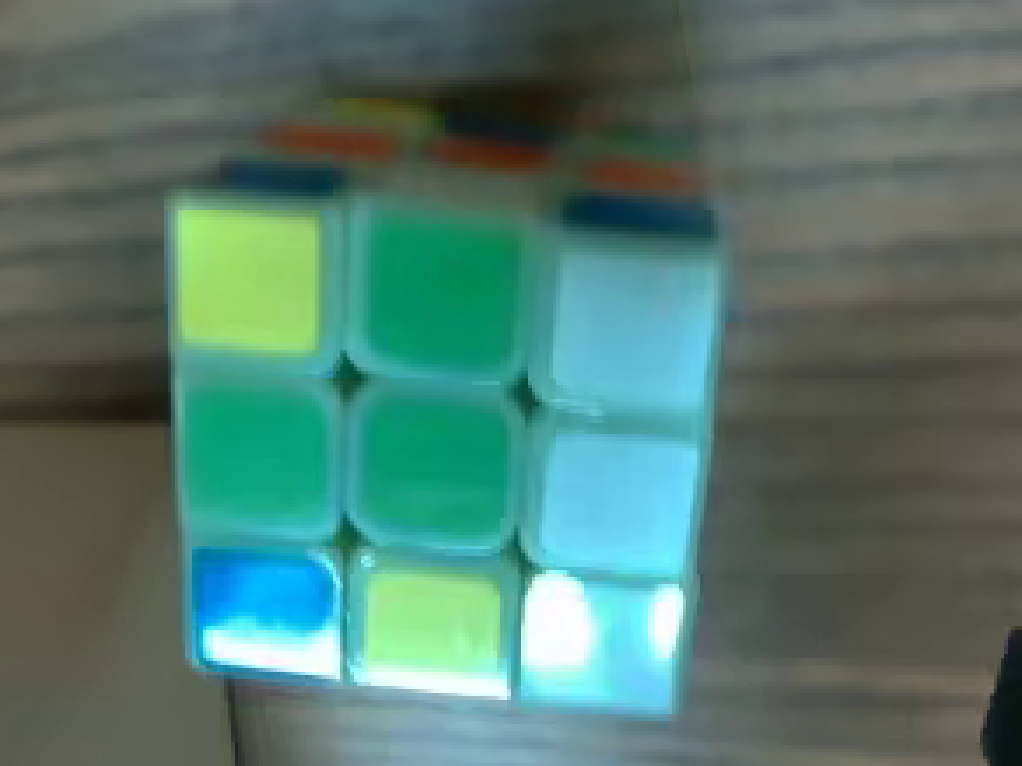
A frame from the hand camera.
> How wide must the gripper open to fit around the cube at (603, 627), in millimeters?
It measures about 17 mm.
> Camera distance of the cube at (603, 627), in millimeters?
It's 123 mm away.
